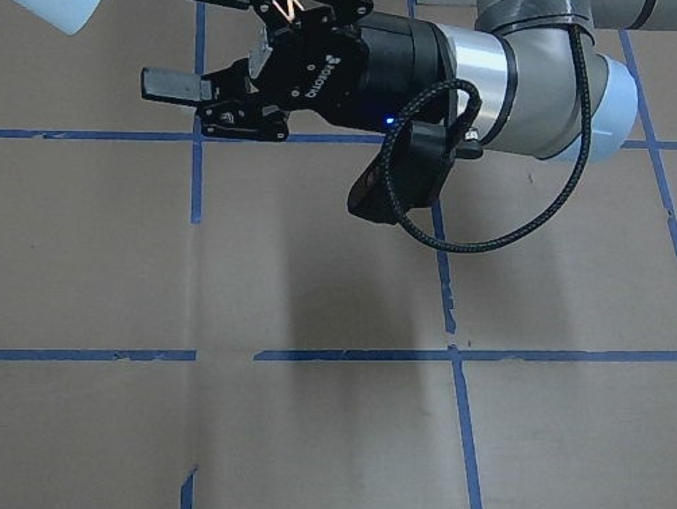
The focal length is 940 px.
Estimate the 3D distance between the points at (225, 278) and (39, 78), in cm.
30.6
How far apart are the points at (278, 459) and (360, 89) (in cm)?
38.0
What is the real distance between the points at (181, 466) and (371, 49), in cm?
41.9
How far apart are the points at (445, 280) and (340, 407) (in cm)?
16.7
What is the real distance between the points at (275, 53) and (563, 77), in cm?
19.2
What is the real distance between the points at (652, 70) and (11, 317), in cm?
73.1
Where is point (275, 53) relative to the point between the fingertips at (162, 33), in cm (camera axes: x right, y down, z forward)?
6.6, 1.0, 0.9
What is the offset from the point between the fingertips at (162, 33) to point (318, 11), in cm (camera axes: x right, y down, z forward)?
9.2, -1.4, 0.5
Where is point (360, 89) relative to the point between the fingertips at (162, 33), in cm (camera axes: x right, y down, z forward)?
11.7, 3.1, 1.3
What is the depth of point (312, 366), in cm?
85.0
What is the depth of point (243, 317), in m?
0.870
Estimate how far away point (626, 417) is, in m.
0.842
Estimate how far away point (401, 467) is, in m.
0.810
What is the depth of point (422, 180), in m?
0.544
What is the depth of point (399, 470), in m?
0.809
